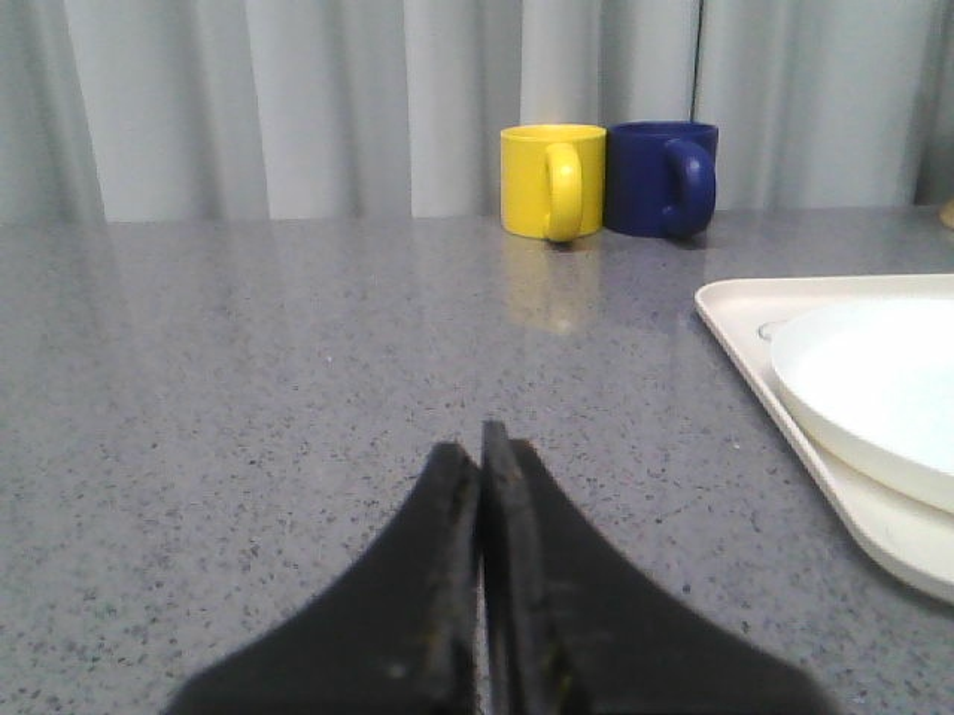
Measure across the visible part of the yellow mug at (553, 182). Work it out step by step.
Actual size ≈ 8.3 cm
Edges: (501, 182), (602, 182)
Apparent size = 602 − 501 = 101 px
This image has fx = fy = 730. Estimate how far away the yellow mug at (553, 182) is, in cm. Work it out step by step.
Distance from the camera = focal length × actual size ÷ apparent size = 730 × 8.3 ÷ 101 = 60.0 cm
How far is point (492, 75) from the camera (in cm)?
64.6
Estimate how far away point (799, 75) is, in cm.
63.0
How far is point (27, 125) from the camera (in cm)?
65.5
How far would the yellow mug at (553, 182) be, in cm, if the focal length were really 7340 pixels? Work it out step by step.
Distance from the camera = focal length × actual size ÷ apparent size = 7340 × 8.3 ÷ 101 = 603.2 cm
